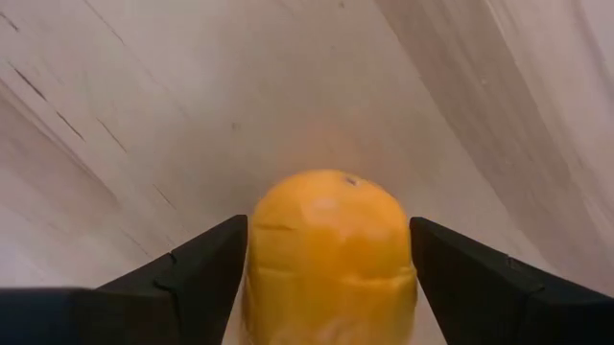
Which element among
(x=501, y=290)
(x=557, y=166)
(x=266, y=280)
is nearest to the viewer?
(x=501, y=290)

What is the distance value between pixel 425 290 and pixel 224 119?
0.279ft

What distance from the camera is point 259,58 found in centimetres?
9.9

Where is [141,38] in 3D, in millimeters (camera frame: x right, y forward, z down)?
(-51, 96, -42)

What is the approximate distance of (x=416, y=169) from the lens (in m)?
0.114

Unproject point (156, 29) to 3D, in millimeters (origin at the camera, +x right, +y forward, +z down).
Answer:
(-46, 95, -45)

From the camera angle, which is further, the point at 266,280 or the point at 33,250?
the point at 33,250

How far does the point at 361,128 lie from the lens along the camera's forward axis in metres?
0.108

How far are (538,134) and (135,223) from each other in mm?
153

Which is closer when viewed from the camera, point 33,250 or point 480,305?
point 480,305

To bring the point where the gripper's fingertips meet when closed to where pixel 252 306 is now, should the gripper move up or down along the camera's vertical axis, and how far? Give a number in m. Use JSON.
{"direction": "down", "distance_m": 0.023}

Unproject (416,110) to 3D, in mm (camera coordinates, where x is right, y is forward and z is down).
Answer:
(39, 107, -22)

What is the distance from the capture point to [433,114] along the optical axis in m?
0.108

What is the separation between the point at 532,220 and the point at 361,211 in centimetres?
8.1

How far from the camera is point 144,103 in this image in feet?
0.336

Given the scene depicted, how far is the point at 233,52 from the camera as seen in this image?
9.8cm

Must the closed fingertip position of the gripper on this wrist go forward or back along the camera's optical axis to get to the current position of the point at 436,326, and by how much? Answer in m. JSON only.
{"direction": "forward", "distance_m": 0.032}

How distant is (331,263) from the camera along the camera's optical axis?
90 mm

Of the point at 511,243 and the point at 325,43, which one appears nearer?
the point at 325,43

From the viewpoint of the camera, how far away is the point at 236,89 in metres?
0.102

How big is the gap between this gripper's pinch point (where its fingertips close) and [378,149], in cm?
3.2

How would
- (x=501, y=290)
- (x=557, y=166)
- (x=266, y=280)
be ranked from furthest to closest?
(x=557, y=166)
(x=266, y=280)
(x=501, y=290)

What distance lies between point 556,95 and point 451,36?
0.146 ft

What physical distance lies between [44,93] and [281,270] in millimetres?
96

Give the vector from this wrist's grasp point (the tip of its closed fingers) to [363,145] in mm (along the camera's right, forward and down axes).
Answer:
(10, 1, -29)

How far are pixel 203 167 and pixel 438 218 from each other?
92 millimetres

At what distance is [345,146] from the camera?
0.110 meters
